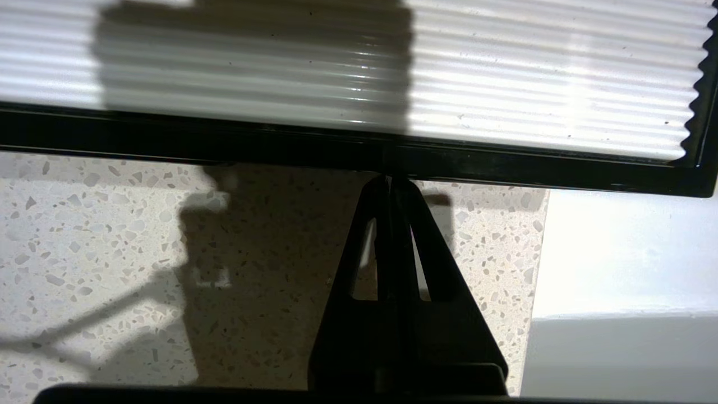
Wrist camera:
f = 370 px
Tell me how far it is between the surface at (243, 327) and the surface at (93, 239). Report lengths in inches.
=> It's about 2.8 in.
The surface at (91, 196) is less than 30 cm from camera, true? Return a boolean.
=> true
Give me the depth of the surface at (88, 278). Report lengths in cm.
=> Approximately 15.2 cm.
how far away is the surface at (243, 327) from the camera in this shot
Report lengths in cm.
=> Around 16.3 cm.
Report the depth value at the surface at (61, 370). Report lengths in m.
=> Approximately 0.156 m.
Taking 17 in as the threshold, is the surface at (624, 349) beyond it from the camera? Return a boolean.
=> false
